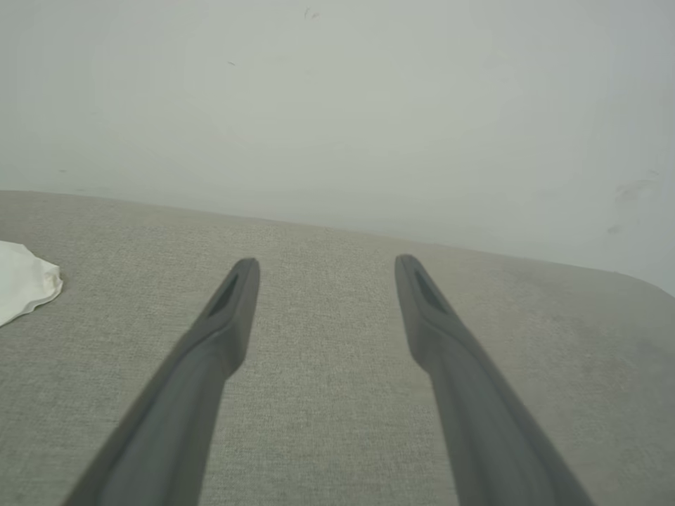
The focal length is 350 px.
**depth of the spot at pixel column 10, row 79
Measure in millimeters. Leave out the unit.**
502

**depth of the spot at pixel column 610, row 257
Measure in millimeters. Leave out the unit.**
800

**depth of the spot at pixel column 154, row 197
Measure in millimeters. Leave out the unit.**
623

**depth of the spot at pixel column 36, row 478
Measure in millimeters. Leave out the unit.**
166

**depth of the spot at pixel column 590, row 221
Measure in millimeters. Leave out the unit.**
739

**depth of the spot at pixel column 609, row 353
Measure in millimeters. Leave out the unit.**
351

